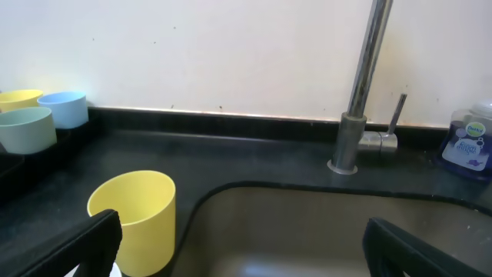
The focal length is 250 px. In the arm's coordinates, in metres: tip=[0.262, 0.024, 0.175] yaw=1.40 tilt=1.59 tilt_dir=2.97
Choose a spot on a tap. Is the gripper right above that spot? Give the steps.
Tap: pixel (361, 101)
Spot straight below the gripper: below the image
Error right in the image ≈ 0.161 m
Error up in the image ≈ 0.274 m
Image right, in the arm's axes = (cos(yaw), sin(yaw)) = (cos(1.40), sin(1.40)) = (0.170, 0.985)
Image up, in the arm's axes = (-sin(yaw), cos(yaw)) = (-0.985, 0.170)
Move = error right × image right + error up × image up = 0.161 × (0.170, 0.985) + 0.274 × (-0.985, 0.170) = (-0.243, 0.205) m
Target = tip + move = (0.262, 0.024) + (-0.243, 0.205) = (0.019, 0.229) m
Length of the move = √((-0.243)² + 0.205²) = 0.318 m
Lined up (within 0.02 m)? 0.318 ≥ 0.02, so no
